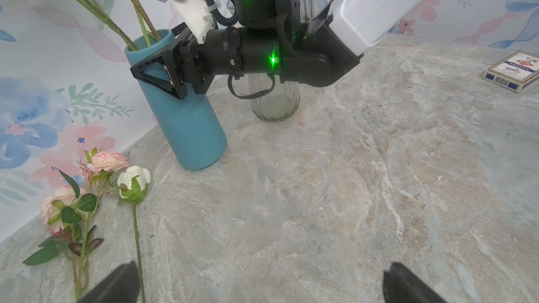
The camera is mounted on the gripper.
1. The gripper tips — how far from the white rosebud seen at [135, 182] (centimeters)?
40.5 cm
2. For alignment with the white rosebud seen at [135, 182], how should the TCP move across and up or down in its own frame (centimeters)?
left: 20.9 cm, down: 18.3 cm
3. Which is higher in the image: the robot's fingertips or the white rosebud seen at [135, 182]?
the white rosebud seen at [135, 182]
